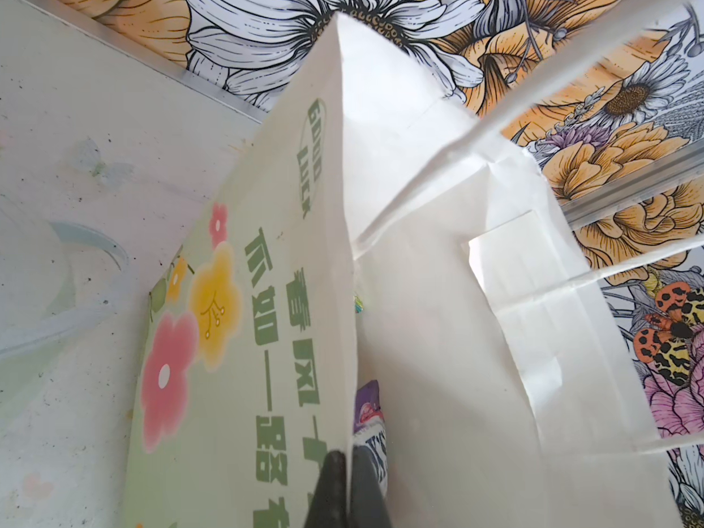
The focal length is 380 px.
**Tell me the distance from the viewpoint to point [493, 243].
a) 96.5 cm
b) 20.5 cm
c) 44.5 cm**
b

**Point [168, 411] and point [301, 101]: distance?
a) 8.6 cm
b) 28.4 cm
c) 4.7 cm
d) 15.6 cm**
d

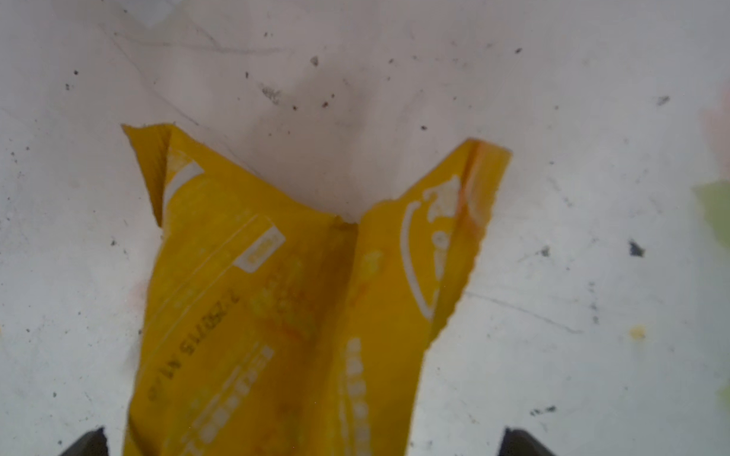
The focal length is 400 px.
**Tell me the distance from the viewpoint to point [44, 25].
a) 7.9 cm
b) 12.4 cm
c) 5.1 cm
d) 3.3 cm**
b

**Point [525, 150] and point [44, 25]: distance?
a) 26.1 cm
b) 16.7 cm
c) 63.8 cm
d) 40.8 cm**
b

